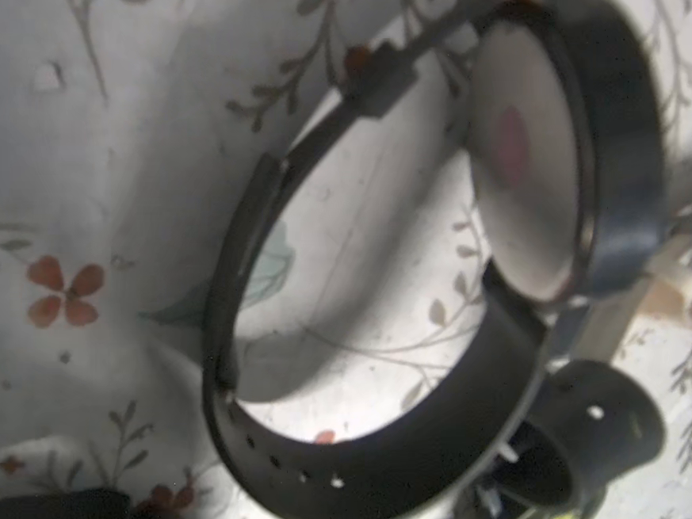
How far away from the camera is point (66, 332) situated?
0.08 meters

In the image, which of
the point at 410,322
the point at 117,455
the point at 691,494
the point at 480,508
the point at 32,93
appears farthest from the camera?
the point at 691,494

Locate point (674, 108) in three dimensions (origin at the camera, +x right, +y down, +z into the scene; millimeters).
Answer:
(65, -29, 133)

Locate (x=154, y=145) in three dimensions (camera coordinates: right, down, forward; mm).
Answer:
(-28, -16, 76)

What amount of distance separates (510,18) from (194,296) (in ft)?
0.19

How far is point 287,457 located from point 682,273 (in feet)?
0.29

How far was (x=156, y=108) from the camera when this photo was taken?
74 millimetres

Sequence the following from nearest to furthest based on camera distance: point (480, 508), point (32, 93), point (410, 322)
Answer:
point (32, 93) → point (410, 322) → point (480, 508)

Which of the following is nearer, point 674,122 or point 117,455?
point 117,455

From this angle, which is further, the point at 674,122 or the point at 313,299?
the point at 674,122

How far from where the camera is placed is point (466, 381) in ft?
0.32

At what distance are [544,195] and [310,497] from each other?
55 millimetres

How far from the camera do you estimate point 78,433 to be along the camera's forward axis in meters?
0.09

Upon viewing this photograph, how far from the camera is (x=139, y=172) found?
2.99 inches

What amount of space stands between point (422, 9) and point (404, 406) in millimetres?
76

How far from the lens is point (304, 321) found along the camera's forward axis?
0.336ft

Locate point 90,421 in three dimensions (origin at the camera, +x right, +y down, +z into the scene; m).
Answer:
(-0.045, 0.027, 0.085)

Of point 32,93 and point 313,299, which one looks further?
point 313,299

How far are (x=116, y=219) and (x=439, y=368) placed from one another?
0.08m

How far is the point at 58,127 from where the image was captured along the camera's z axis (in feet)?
0.22

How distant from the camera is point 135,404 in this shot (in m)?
0.09

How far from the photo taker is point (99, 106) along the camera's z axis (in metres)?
0.07
